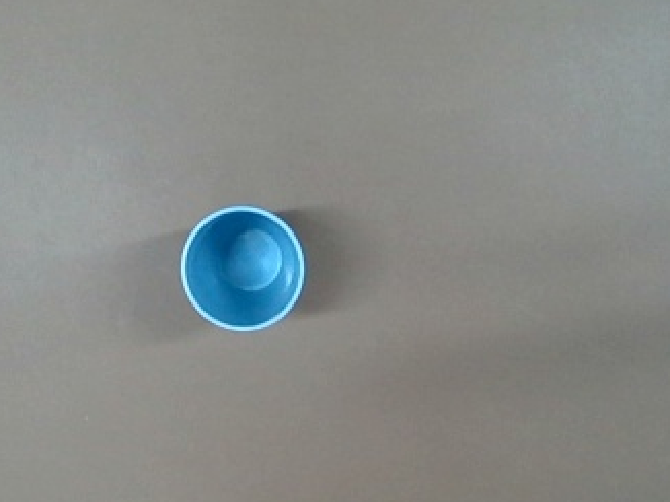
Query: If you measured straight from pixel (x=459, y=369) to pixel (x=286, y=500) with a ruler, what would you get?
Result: The vector from pixel (x=459, y=369) to pixel (x=286, y=500) has a length of 17.0 centimetres.
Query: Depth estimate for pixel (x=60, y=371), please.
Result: Along the camera's viewing axis, pixel (x=60, y=371) is 59.5 centimetres out.
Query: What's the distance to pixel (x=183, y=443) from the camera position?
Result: The range from the camera to pixel (x=183, y=443) is 60.4 centimetres.
